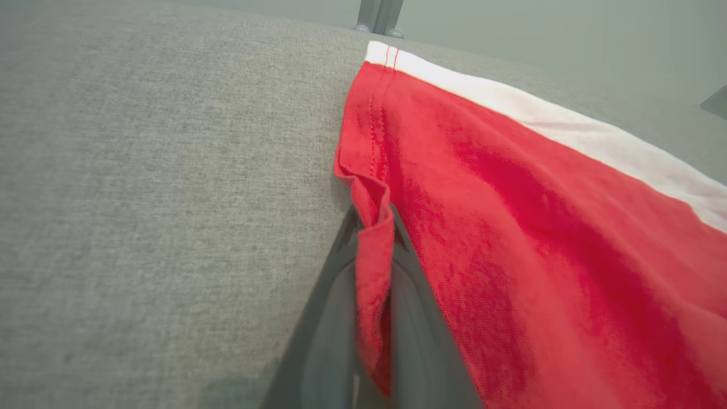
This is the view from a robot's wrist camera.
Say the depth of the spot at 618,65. 0.626 metres
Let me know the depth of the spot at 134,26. 0.150 metres
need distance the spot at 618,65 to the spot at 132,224 0.910 metres
